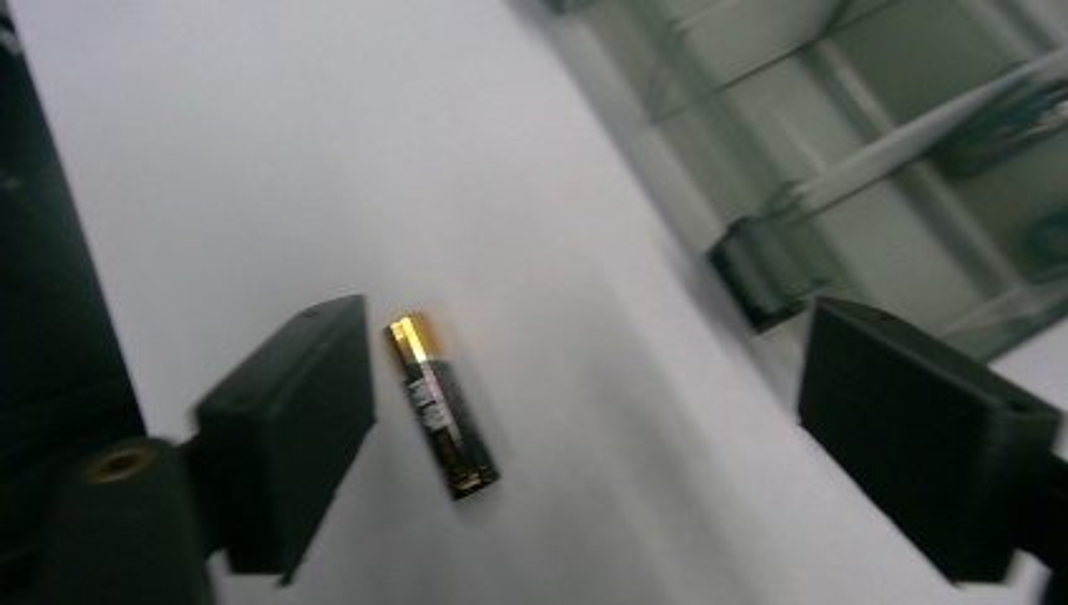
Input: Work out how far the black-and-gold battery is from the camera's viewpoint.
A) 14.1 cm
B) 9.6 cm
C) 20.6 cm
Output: A
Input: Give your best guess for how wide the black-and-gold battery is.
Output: 1.3 cm.
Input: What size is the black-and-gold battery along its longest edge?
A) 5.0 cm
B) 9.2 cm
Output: A
